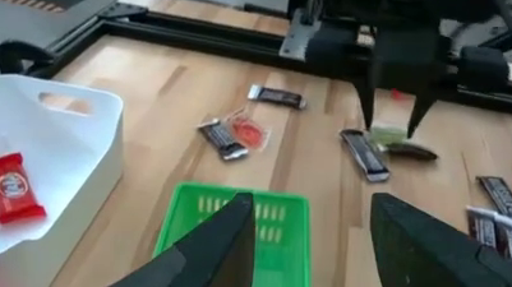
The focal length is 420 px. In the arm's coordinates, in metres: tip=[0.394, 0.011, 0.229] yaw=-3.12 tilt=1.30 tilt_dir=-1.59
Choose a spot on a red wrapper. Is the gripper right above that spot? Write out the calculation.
Red wrapper: pixel (1, 171)
Where the gripper would land: below the picture
Error right in the picture: about -0.246 m
Error up in the picture: about 0.218 m
Picture right, in the arm's axes = (cos(yaw), sin(yaw)) = (cos(-3.12), sin(-3.12)) = (-1.000, -0.022)
Picture up, in the arm's axes = (-sin(yaw), cos(yaw)) = (0.022, -1.000)
Move = error right * picture right + error up * picture up = -0.246 * (-1.000, -0.022) + 0.218 * (0.022, -1.000) = (0.251, -0.213) m
Goal = tip + move = (0.394, 0.011) + (0.251, -0.213) = (0.645, -0.202) m
Distance to move = sqrt(0.251^2 + (-0.213)^2) = 0.329 m
Lined up (within 0.02 m)? 0.329 >= 0.02, so no
